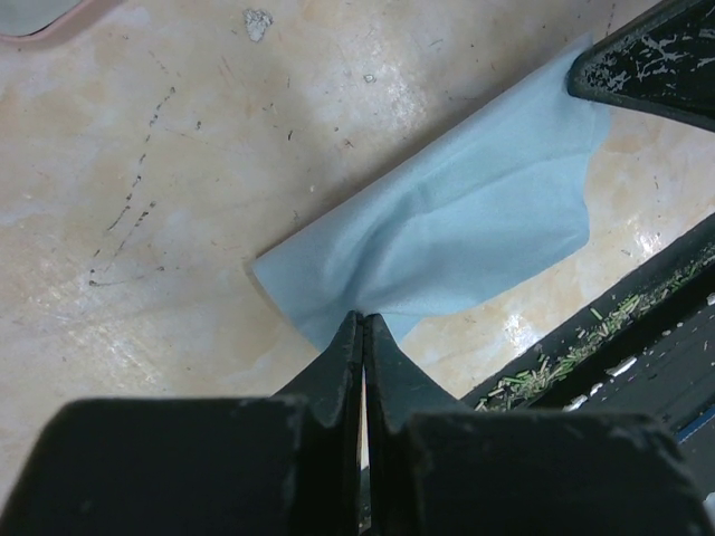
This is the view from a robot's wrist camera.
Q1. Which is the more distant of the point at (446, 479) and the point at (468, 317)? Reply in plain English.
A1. Of the point at (446, 479) and the point at (468, 317), the one sitting further away is the point at (468, 317).

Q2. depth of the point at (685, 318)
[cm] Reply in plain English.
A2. Relative to the camera, the point at (685, 318) sits at a depth of 21.7 cm.

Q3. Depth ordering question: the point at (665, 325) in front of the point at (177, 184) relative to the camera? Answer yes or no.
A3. No

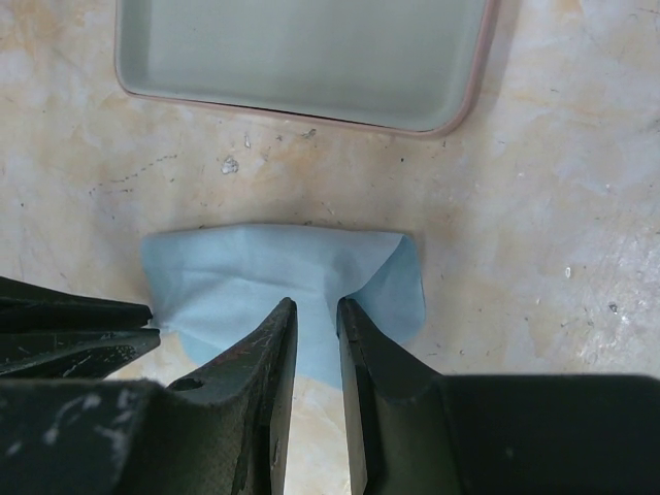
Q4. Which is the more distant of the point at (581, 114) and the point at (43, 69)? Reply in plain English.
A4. Of the point at (581, 114) and the point at (43, 69), the one sitting further away is the point at (43, 69).

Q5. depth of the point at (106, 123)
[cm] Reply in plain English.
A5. Relative to the camera, the point at (106, 123) sits at a depth of 21.6 cm.

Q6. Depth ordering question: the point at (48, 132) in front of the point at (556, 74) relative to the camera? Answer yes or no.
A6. No

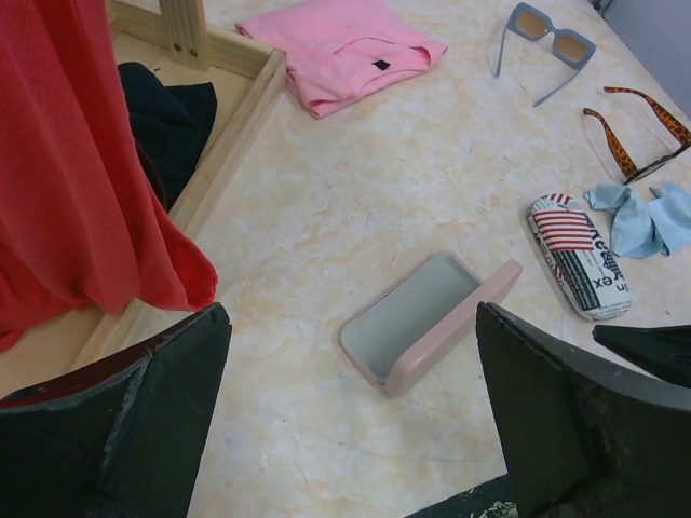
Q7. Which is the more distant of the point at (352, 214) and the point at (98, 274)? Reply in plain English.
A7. Of the point at (352, 214) and the point at (98, 274), the one sitting further away is the point at (352, 214).

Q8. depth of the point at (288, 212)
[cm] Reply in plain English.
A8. Relative to the camera, the point at (288, 212) sits at a depth of 46.4 cm.

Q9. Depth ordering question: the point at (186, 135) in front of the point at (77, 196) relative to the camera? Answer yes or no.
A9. No

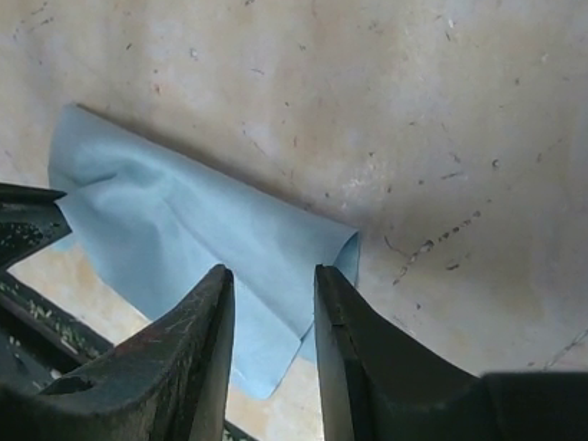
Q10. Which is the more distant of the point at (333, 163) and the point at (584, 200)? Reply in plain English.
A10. Of the point at (333, 163) and the point at (584, 200), the one sitting further away is the point at (333, 163).

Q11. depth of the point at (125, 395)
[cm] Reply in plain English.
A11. Relative to the camera, the point at (125, 395) sits at a depth of 6.8 cm.

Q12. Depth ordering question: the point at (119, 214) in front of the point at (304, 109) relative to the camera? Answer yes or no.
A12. No

